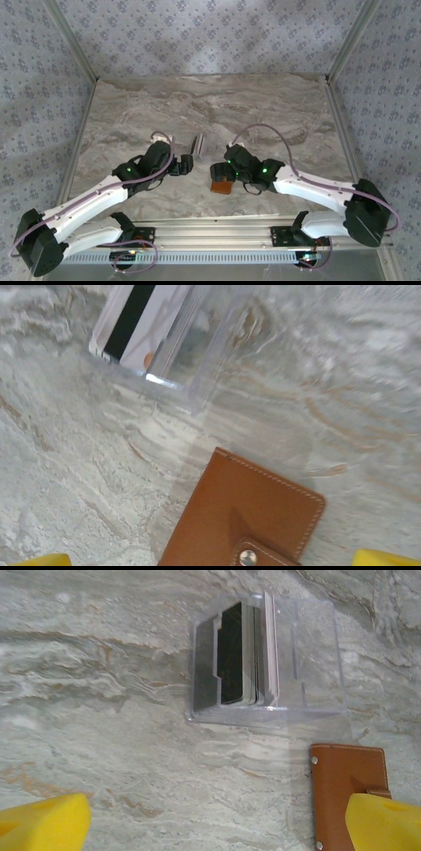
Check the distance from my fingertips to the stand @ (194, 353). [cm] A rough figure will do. 17 cm
